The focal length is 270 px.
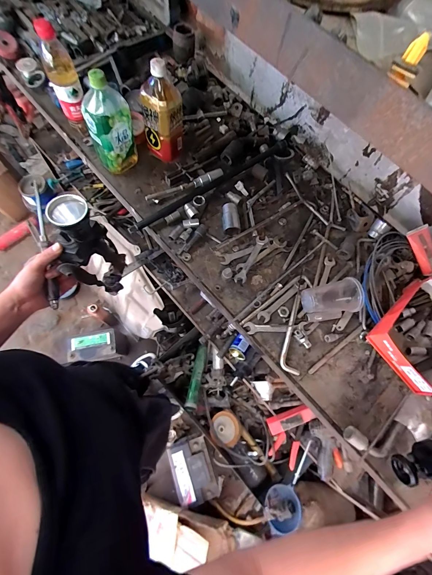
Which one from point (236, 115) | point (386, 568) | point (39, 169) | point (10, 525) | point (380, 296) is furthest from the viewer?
point (39, 169)

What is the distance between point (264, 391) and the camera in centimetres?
95.6

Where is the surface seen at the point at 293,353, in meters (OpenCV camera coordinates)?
(0.170, 0.145, 0.589)

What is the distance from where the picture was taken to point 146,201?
2.202ft

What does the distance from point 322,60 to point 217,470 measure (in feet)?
5.08

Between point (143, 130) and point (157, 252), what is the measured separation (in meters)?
0.48

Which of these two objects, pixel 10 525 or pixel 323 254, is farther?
pixel 323 254

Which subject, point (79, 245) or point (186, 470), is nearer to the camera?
point (79, 245)

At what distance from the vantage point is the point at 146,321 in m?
1.28

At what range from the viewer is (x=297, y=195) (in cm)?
72.8

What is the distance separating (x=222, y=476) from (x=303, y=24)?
1.56 metres

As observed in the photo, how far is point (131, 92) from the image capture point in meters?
0.74

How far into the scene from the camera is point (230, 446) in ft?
3.87

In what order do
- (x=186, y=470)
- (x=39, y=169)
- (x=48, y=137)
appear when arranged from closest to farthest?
1. (x=186, y=470)
2. (x=48, y=137)
3. (x=39, y=169)

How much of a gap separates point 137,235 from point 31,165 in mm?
1270

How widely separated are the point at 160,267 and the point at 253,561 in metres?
0.89

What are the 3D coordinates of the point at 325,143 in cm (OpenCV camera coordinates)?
(30.8, -40.6, 75.8)

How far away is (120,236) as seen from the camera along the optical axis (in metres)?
1.12

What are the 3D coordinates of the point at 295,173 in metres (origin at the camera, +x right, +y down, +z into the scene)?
(0.215, -0.309, 0.731)

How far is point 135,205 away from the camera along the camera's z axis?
2.201ft

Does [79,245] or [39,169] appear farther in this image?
[39,169]

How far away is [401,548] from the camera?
33.1 centimetres

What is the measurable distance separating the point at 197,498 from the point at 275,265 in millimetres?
1047
